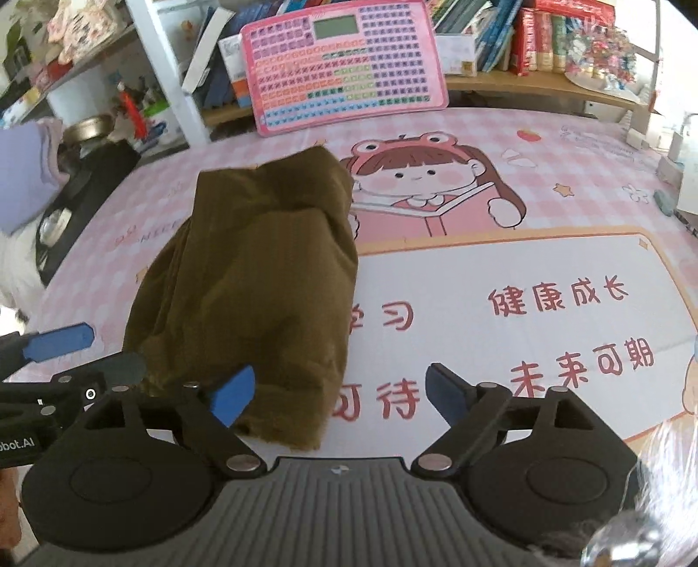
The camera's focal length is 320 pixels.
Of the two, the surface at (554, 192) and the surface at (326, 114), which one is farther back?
surface at (326, 114)
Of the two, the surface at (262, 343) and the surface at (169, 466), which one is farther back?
surface at (262, 343)
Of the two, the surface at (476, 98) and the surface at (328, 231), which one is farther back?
surface at (476, 98)
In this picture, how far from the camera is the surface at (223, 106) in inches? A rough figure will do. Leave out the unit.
22
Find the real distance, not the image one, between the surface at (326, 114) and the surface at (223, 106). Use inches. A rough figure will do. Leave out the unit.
10
